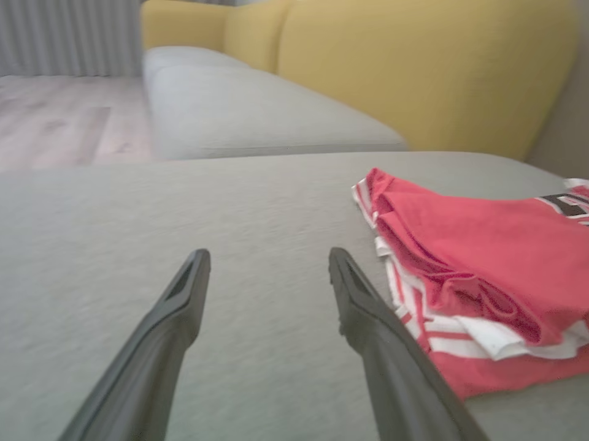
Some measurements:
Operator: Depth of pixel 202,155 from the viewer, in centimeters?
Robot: Pixel 202,155 sits about 54.1 cm away.
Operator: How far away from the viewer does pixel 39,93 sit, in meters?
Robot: I'd estimate 2.060 m.
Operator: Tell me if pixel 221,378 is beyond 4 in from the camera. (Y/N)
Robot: Y.
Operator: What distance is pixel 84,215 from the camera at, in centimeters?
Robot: It's roughly 22.7 cm from the lens.
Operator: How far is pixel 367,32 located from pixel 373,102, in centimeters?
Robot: I get 21.0 cm.
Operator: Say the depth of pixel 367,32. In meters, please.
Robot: Roughly 0.916 m from the viewpoint.
